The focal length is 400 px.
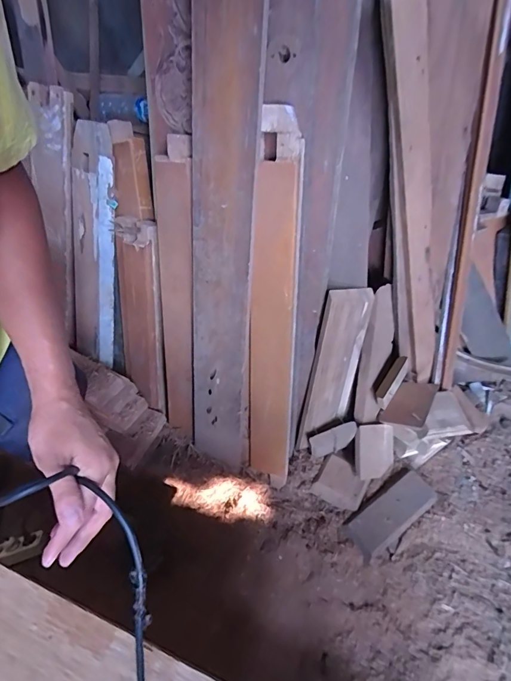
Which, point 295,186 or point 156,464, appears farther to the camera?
point 156,464

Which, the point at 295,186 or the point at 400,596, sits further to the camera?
the point at 400,596

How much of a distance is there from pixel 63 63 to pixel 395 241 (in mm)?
1191

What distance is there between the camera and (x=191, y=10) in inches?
28.13

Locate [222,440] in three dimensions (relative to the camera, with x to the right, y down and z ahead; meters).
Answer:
(-0.091, 0.275, 1.097)

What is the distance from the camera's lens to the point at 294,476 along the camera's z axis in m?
1.143

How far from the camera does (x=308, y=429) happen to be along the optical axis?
3.679ft

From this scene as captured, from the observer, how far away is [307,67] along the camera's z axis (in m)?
0.746

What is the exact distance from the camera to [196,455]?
1.147m

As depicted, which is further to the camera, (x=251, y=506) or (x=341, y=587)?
(x=251, y=506)

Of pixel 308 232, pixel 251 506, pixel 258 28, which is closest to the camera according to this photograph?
pixel 258 28

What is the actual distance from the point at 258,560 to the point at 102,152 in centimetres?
114.8

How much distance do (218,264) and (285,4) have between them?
1.609 feet

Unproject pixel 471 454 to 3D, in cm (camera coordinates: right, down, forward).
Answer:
(62.8, 33.0, 115.7)

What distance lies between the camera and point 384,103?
792 millimetres

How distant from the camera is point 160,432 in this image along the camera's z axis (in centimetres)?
116.6

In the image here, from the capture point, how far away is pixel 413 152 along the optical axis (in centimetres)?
79.8

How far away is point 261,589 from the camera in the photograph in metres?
1.020

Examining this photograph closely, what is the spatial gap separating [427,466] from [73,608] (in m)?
1.006

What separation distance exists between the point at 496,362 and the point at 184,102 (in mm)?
1134

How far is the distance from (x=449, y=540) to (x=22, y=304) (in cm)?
111.1

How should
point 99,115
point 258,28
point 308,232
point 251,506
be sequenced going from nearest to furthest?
point 258,28, point 308,232, point 251,506, point 99,115

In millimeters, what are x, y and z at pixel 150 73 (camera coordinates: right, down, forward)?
(-230, -586, 872)
